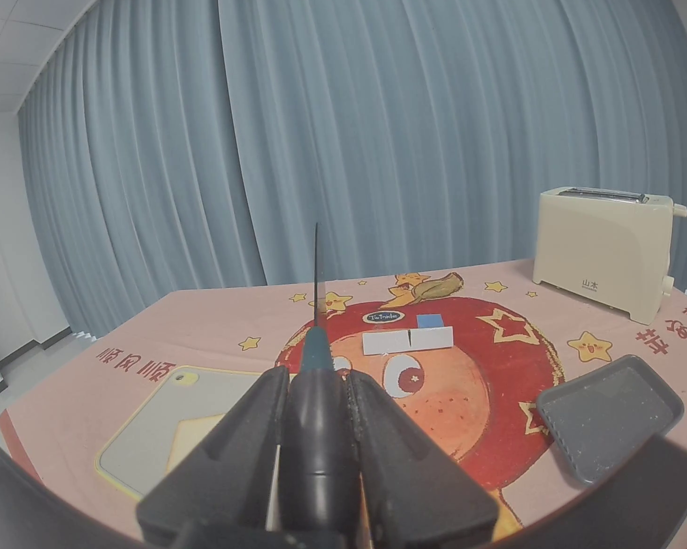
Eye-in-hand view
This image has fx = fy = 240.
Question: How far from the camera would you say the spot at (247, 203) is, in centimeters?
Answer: About 96 cm.

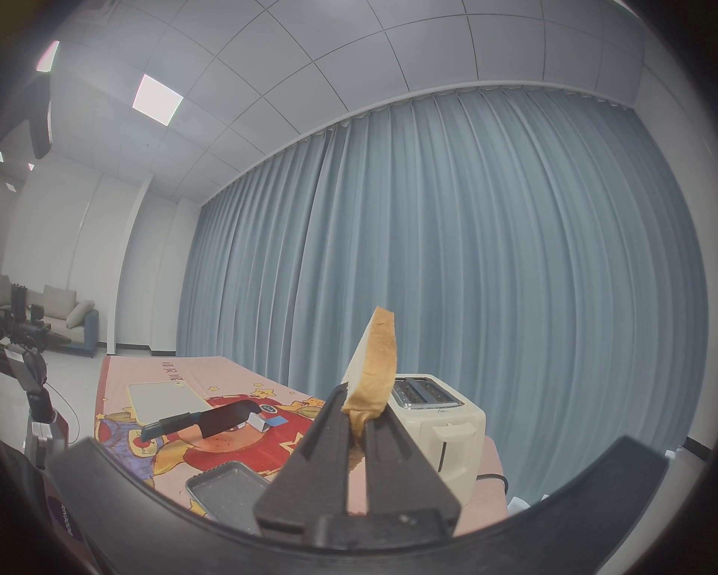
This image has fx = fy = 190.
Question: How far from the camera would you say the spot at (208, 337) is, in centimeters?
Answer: About 191 cm.

